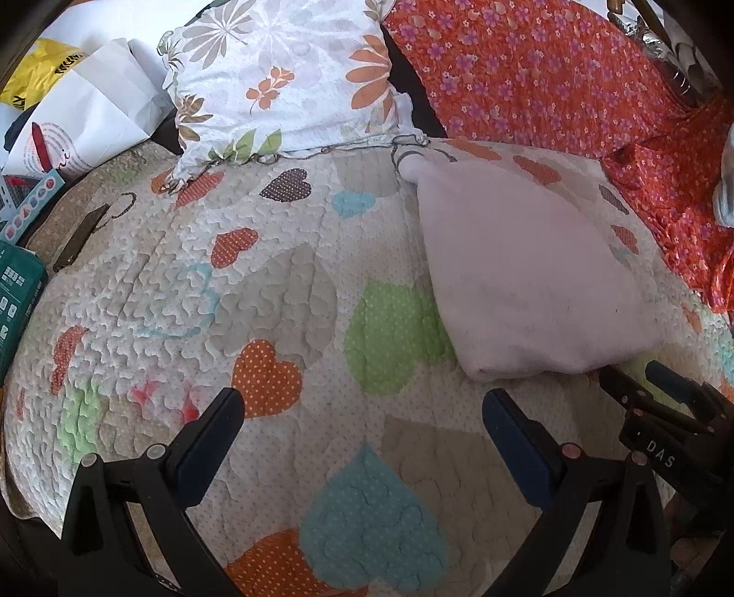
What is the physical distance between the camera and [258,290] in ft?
0.78

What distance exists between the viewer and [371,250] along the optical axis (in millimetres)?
255

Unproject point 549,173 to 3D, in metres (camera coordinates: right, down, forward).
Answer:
(0.308, -0.223, 0.356)

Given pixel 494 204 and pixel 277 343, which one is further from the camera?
pixel 494 204

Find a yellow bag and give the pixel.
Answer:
(37, 69)

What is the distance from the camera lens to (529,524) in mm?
111

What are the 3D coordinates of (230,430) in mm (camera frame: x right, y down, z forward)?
(-50, 46, 91)

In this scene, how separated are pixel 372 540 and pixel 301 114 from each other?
0.48m

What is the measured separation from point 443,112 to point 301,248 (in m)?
0.41

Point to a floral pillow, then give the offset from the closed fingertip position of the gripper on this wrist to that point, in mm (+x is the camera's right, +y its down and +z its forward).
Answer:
(285, 78), offset (-120, -384, 184)

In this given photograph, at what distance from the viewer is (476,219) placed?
21.7cm

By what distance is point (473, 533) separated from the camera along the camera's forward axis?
11.4cm

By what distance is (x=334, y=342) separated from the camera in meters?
0.20

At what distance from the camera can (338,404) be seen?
0.17 m

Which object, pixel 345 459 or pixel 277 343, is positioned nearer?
pixel 345 459

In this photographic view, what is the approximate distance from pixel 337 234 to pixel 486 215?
0.14 meters

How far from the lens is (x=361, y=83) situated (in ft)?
1.06

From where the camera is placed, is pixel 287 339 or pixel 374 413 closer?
pixel 374 413

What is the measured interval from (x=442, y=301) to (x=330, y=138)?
33.8 cm
